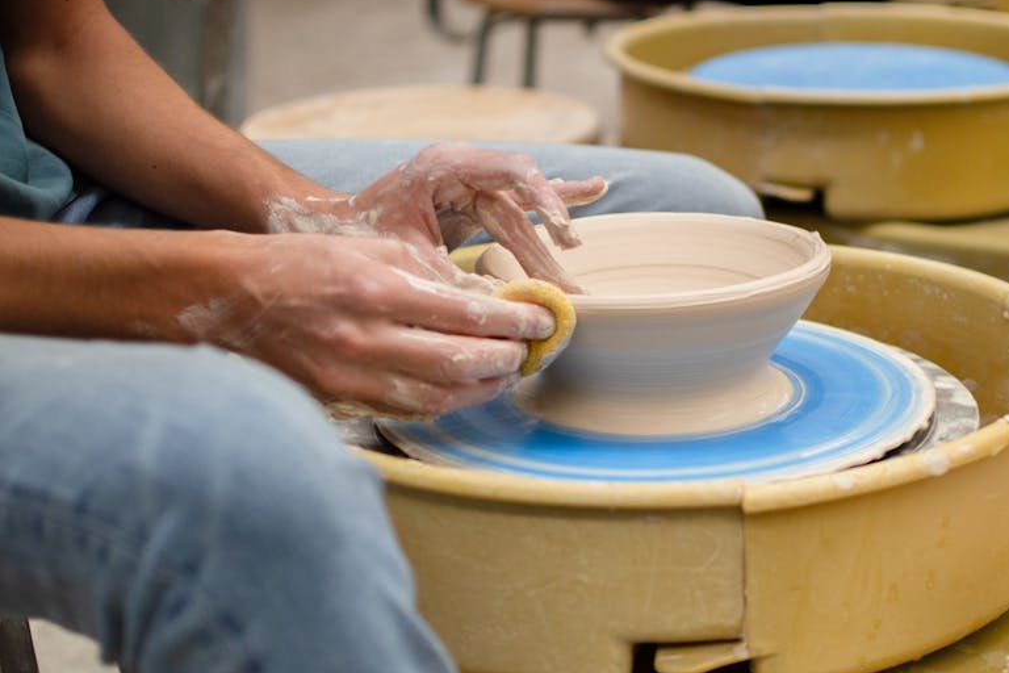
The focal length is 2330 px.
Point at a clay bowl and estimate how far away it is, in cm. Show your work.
Pixel: (673, 321)
Opposite edges: (515, 394), (828, 260)
Span in pixels = sqrt((828 - 515)**2 + (394 - 260)**2) = 340 px
Actual span ~ 20.0 cm
Distance from the camera = focal length * actual span / span in pixels = 2330 * 20.0 / 340 = 137.1 cm
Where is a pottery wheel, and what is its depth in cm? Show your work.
Pixel: (777, 447)
Opposite edges: (403, 452), (971, 400)
Span in pixels = sqrt((971 - 403)**2 + (452 - 400)**2) = 570 px
Actual span ~ 33.5 cm
Distance from the camera = focal length * actual span / span in pixels = 2330 * 33.5 / 570 = 136.9 cm
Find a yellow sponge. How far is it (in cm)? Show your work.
Pixel: (555, 306)
Opposite edges: (534, 279), (551, 360)
Span in pixels = sqrt((551 - 534)**2 + (360 - 279)**2) = 83 px
Actual span ~ 4.5 cm
Distance from the camera = focal length * actual span / span in pixels = 2330 * 4.5 / 83 = 126.3 cm
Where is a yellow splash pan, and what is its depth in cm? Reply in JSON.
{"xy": [769, 536], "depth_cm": 120.6}
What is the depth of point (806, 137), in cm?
195.5
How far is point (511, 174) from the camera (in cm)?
135.6
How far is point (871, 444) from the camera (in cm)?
132.4
